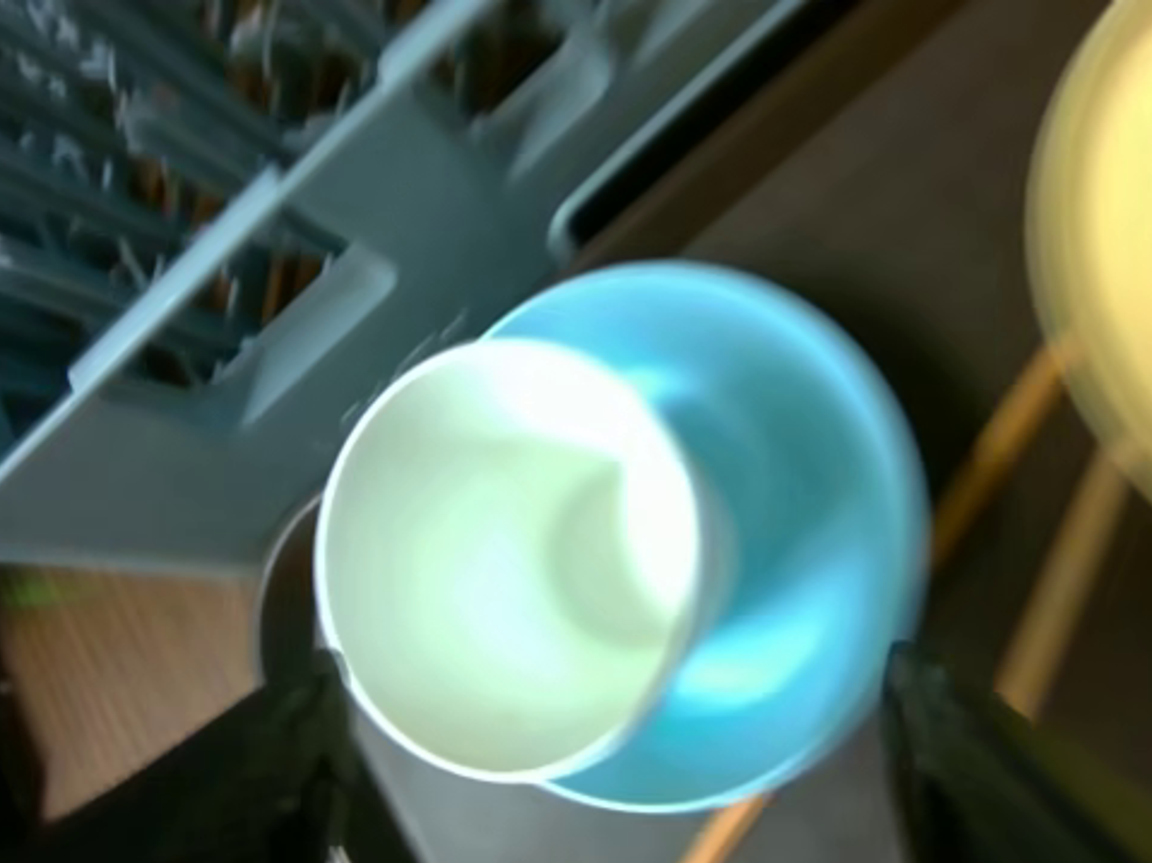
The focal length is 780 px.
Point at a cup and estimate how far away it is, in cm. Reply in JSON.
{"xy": [520, 568], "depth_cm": 17.1}
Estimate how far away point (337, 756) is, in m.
0.096
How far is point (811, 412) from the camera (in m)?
0.183
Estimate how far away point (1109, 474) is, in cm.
18.3
